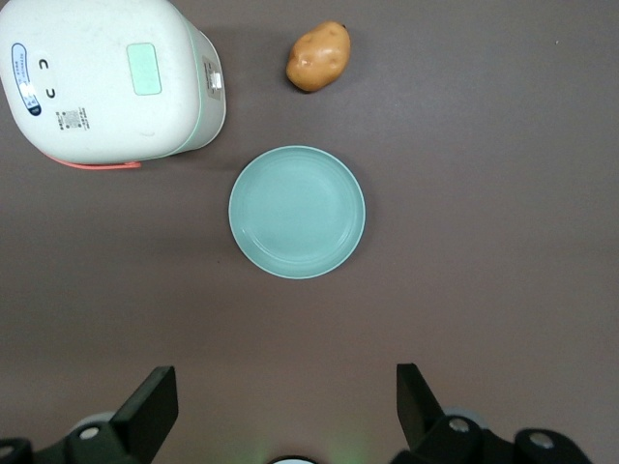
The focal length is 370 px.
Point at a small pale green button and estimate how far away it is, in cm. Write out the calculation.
Location: (142, 57)
Edges: (130, 71), (158, 66)
Apparent size = sqrt((158 - 130)^2 + (71 - 66)^2) = 28 px
Physical size ≈ 2.6 cm
Depth = focal length * physical size / apparent size = 370 * 2.6 / 28 = 34.4 cm
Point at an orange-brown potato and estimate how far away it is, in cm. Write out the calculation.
Location: (319, 57)
Edges: (288, 77), (349, 37)
Apparent size = sqrt((349 - 288)^2 + (77 - 37)^2) = 73 px
Physical size ≈ 9.1 cm
Depth = focal length * physical size / apparent size = 370 * 9.1 / 73 = 46.1 cm
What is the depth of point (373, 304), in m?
0.601
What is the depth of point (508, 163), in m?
0.538
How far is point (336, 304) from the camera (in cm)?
60.1
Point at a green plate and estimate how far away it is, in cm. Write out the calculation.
Location: (297, 207)
Edges: (249, 164), (345, 260)
Apparent size = sqrt((345 - 249)^2 + (260 - 164)^2) = 136 px
Physical size ≈ 19.8 cm
Depth = focal length * physical size / apparent size = 370 * 19.8 / 136 = 53.9 cm
